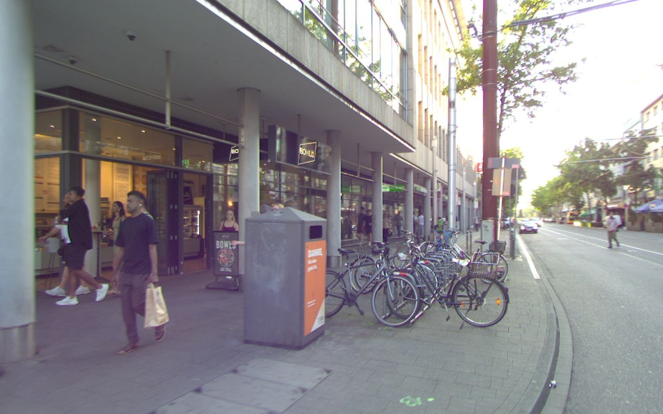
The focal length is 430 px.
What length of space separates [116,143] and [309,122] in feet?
18.6

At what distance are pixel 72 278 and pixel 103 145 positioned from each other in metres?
6.36

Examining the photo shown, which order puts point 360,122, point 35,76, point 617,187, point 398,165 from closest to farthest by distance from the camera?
1. point 35,76
2. point 360,122
3. point 398,165
4. point 617,187

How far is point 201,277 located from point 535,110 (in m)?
16.5

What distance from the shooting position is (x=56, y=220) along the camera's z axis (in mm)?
7150

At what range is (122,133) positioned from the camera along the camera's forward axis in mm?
12997

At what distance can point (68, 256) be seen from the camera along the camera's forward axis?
714 centimetres

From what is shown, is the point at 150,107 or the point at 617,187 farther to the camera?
the point at 617,187

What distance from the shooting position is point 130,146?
590 inches

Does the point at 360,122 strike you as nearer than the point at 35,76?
No

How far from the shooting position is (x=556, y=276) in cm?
1126

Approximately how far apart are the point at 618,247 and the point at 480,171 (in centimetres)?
1111

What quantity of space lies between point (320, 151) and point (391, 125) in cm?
279

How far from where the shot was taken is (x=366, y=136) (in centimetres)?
1358

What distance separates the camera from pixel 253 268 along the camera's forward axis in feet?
16.4

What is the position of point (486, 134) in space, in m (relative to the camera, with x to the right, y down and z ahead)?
(5.30, -2.37, 14.76)

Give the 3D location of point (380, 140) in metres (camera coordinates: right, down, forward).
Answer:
(1.62, -2.12, 14.33)

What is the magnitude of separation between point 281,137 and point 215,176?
5.59 m

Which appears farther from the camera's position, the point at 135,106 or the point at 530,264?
the point at 530,264

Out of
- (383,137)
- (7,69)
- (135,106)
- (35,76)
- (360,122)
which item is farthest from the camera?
(383,137)

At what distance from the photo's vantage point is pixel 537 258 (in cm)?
1580

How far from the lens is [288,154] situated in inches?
372

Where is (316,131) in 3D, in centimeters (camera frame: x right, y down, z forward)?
(-44, -215, 1289)
